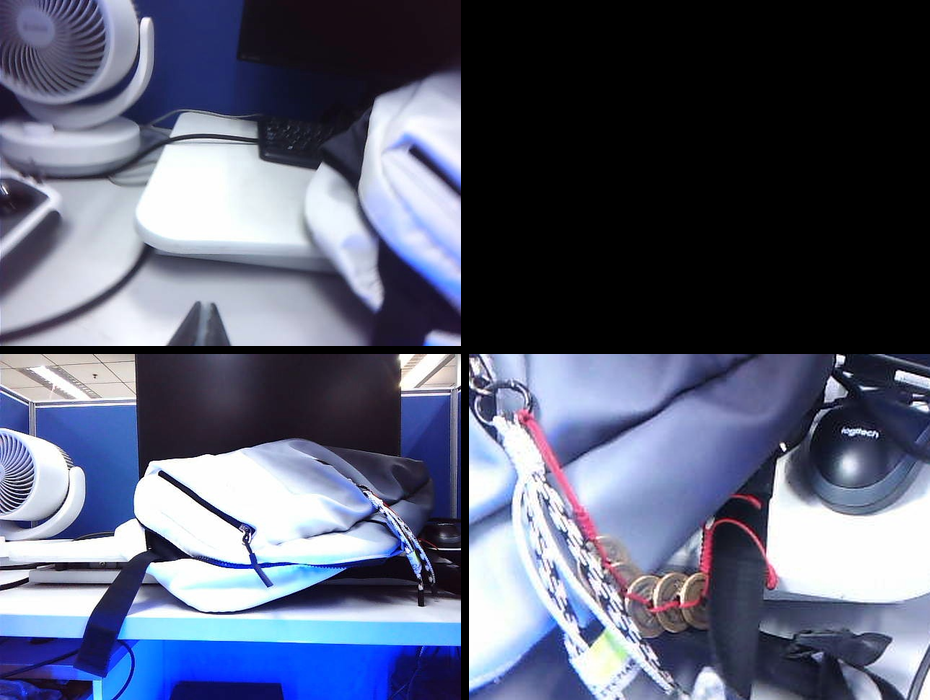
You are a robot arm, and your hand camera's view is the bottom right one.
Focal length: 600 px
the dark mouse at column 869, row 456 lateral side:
Right.
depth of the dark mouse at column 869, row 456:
32.0 cm.
